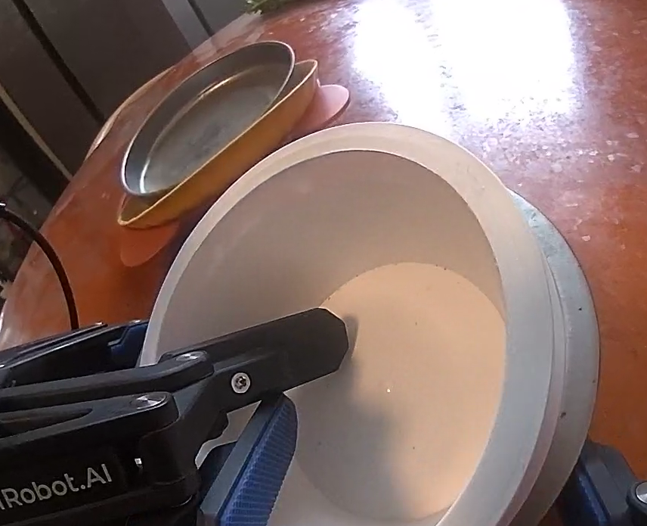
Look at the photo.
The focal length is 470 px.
**Question:** What's the length of the vector from pixel x=405, y=257 to pixel x=593, y=525 (inches)? Leave out the unit.
**Answer:** 3.4

**Question:** What's the length of the vector from pixel x=422, y=146 to pixel x=492, y=164 (inches)? Leave out the unit.
**Answer:** 4.7

**Question:** What's the length of the vector from pixel x=397, y=54 to pixel x=112, y=87 (inches)? Leave out the unit.
**Answer:** 42.2

